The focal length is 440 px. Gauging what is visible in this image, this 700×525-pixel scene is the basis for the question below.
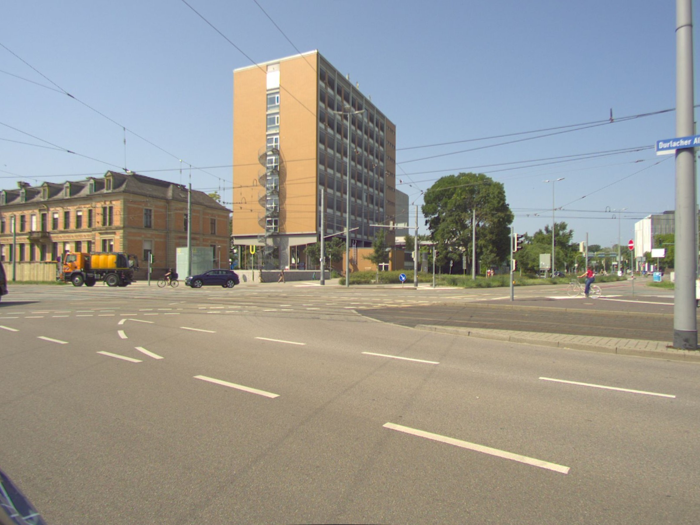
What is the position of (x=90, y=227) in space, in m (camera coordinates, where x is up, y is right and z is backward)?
(4.61, -35.13, -58.40)

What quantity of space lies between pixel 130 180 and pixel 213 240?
15.1 metres

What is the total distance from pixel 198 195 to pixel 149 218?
41.5 feet

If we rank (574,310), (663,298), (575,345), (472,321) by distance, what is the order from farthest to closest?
(663,298)
(574,310)
(472,321)
(575,345)

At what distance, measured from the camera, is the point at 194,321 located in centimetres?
1309

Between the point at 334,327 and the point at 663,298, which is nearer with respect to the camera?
the point at 334,327

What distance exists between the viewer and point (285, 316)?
588 inches

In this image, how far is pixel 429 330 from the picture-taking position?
11235mm

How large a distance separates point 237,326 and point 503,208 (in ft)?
246

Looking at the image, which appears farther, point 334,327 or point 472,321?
point 472,321

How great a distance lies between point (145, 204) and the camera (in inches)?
2252

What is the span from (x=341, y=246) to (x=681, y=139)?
66.9 m

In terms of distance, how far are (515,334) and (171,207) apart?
5842 cm

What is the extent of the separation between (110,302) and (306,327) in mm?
13998

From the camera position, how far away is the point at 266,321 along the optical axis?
1321 cm

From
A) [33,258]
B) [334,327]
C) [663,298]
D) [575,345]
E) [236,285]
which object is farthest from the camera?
[33,258]

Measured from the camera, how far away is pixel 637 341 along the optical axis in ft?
29.1

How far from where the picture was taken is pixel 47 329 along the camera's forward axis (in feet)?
35.9

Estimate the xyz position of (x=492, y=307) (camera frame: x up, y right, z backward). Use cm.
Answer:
(-185, 600, -1856)

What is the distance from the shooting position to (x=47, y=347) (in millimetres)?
8366

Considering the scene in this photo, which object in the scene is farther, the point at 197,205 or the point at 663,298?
the point at 197,205

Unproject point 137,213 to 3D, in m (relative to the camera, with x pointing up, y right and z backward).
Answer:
(6.21, -27.57, -55.87)

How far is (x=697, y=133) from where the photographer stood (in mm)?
8013
